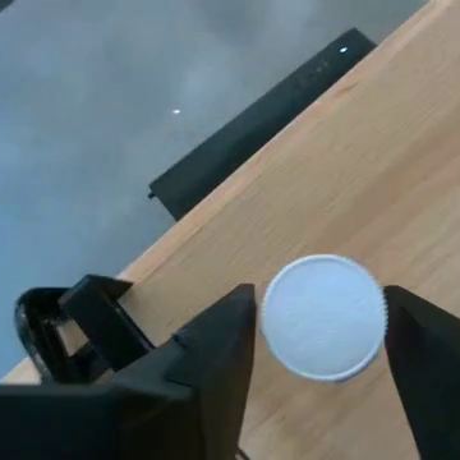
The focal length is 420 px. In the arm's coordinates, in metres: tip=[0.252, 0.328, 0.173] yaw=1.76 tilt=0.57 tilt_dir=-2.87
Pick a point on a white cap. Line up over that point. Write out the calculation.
White cap: at (325, 317)
Where the gripper would land: (327, 305)
Gap right in the image ≈ -0.002 m
Gap up in the image ≈ -0.004 m
Image right, in the arm's axes = (cos(yaw), sin(yaw)) = (cos(1.76), sin(1.76)) = (-0.188, 0.982)
Image up, in the arm's axes = (-sin(yaw), cos(yaw)) = (-0.982, -0.188)
Move = gap right × image right + gap up × image up = -0.002 × (-0.188, 0.982) + (-0.004) × (-0.982, -0.188) = (0.004, -0.001) m
New position = tip + move = (0.252, 0.328) + (0.004, -0.001) = (0.256, 0.327) m
Length of the move = √(0.004² + (-0.001)²) = 0.004 m
Lined up already (within 0.02 m)? 0.004 < 0.02, so yes
